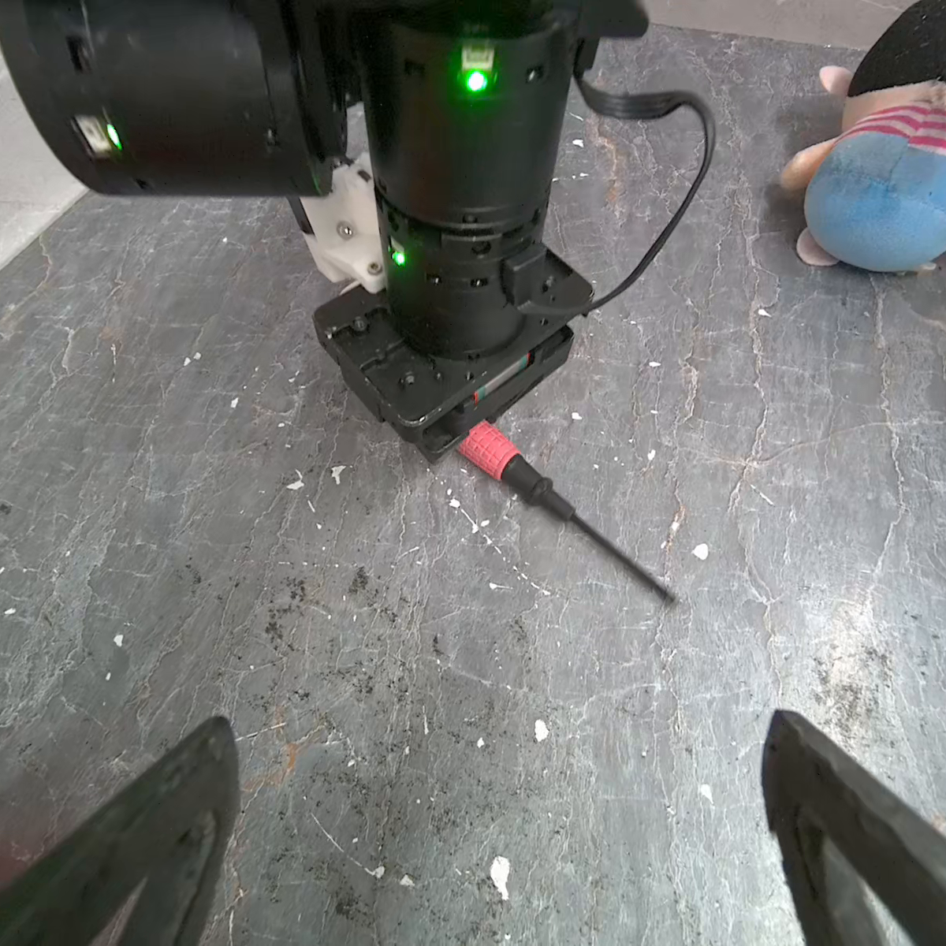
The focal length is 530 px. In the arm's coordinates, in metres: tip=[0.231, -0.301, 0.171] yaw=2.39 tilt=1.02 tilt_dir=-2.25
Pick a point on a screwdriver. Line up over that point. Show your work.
Screwdriver: at (489, 448)
Where the gripper would land: (542, 781)
Error right in the picture ~ -0.021 m
Error up in the picture ~ 0.145 m
Picture right, in the arm's axes = (cos(yaw), sin(yaw)) = (cos(2.39), sin(2.39)) = (-0.731, 0.683)
Picture up, in the arm's axes = (-sin(yaw), cos(yaw)) = (-0.683, -0.731)
Move = error right * picture right + error up * picture up = -0.021 * (-0.731, 0.683) + 0.145 * (-0.683, -0.731) = (-0.084, -0.120) m
Goal = tip + move = (0.231, -0.301) + (-0.084, -0.120) = (0.147, -0.421) m
Distance to move = sqrt((-0.084)**2 + (-0.120)**2) = 0.146 m
Lined up already (within 0.02 m)? 0.146 >= 0.02, so no
